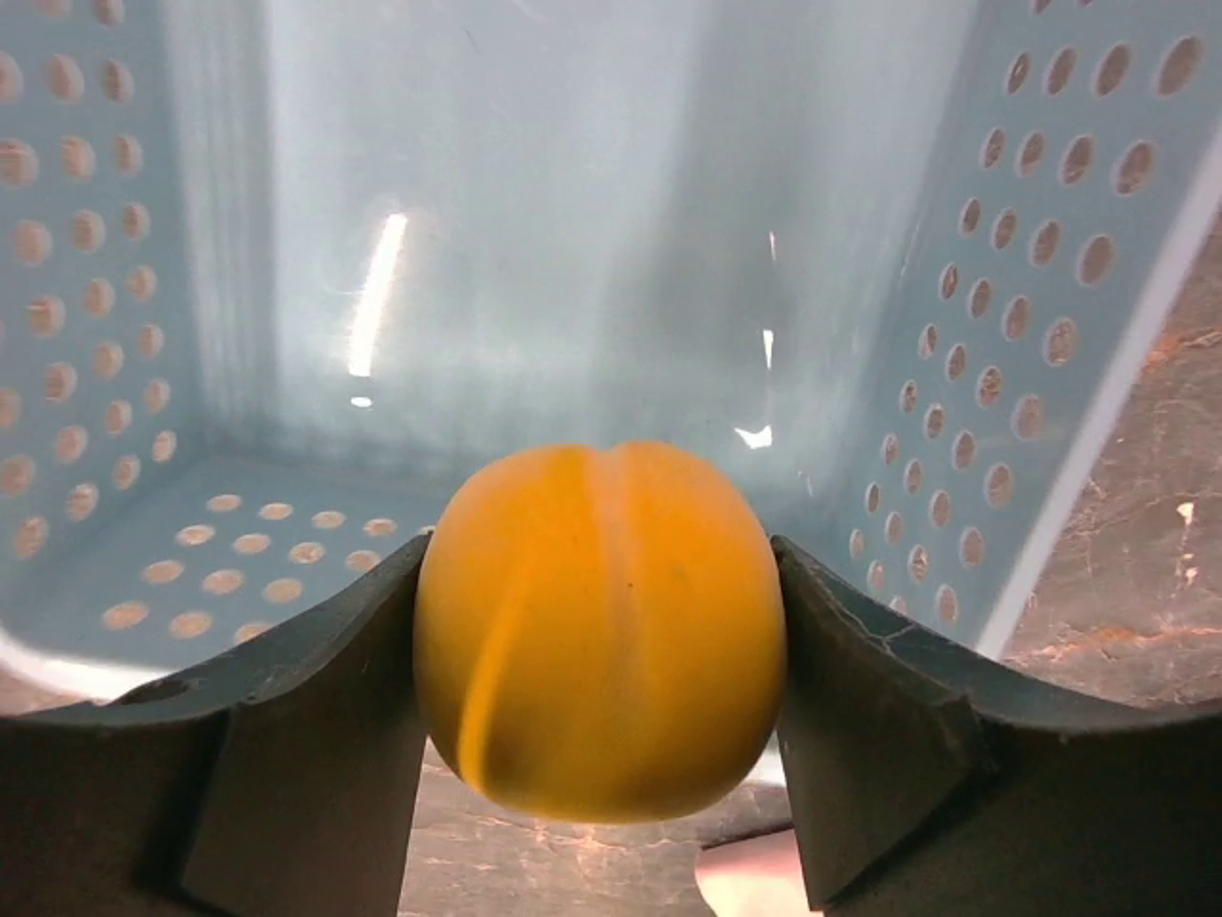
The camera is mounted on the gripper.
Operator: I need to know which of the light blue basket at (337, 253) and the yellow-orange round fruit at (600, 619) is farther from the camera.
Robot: light blue basket
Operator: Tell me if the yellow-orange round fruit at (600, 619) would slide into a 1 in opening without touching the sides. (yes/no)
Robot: no
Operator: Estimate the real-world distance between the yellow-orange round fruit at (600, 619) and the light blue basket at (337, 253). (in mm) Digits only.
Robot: 138
